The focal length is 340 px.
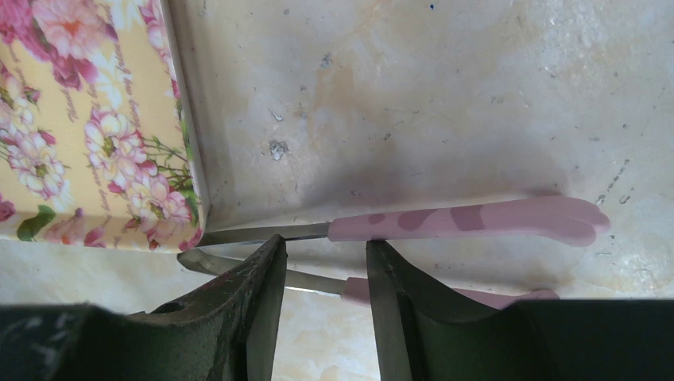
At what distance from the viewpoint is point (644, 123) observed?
0.12 metres

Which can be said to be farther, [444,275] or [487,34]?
[444,275]

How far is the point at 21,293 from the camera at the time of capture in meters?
0.24

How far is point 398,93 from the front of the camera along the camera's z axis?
0.431 ft

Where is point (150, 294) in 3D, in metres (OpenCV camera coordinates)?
(-0.114, 0.063, 0.209)

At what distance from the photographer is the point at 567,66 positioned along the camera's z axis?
0.379ft

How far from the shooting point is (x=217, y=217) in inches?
6.84

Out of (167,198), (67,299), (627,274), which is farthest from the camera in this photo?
(67,299)

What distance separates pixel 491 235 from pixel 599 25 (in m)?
0.08

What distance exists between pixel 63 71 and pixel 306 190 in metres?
0.12

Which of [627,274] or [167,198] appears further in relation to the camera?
[167,198]

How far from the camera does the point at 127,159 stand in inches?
6.61

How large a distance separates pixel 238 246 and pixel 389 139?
9.5 cm

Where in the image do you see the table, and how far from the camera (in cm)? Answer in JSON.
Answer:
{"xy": [446, 87], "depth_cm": 12.7}

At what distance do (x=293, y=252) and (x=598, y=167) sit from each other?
133mm

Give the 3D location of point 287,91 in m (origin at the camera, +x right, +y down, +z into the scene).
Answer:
(-0.020, -0.041, 0.141)

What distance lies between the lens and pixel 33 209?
0.20 m

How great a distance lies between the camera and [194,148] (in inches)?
5.80
